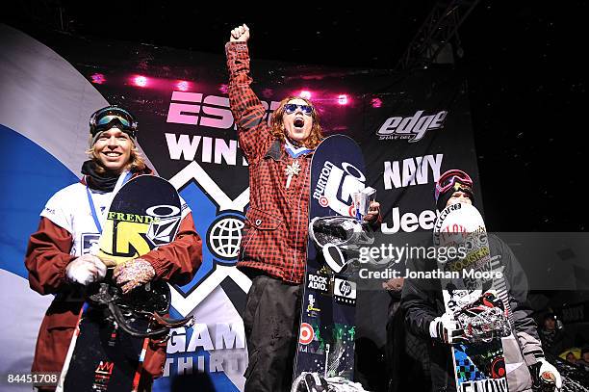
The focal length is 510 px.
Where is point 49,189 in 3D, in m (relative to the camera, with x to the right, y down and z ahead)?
(-1.70, -0.05, 3.56)

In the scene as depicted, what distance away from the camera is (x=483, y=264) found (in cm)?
324

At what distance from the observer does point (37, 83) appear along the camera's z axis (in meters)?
3.75

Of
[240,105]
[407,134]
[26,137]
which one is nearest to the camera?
[240,105]

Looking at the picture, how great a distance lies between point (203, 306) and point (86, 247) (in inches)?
46.9

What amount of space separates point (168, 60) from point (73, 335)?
2420mm

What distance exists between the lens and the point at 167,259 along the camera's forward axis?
2662 mm

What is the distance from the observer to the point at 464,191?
365 cm

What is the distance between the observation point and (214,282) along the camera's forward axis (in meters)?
3.74

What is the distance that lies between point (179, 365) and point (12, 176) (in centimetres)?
172

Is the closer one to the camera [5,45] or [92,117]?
[92,117]

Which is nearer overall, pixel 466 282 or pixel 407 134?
pixel 466 282

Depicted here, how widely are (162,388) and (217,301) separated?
0.68 meters

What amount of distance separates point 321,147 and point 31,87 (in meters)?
2.30

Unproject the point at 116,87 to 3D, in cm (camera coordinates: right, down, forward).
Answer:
(-136, -84, 394)

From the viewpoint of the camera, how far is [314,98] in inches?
170

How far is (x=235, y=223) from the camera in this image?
3.89m

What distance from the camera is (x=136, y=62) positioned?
404 cm

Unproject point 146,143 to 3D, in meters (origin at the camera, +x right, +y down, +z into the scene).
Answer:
(-1.12, -0.40, 3.88)

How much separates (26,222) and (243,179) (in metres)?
1.54

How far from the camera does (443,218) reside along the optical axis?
3.49 m

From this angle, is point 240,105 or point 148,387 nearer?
point 148,387

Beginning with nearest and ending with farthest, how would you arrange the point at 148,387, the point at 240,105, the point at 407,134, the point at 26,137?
the point at 148,387 → the point at 240,105 → the point at 26,137 → the point at 407,134
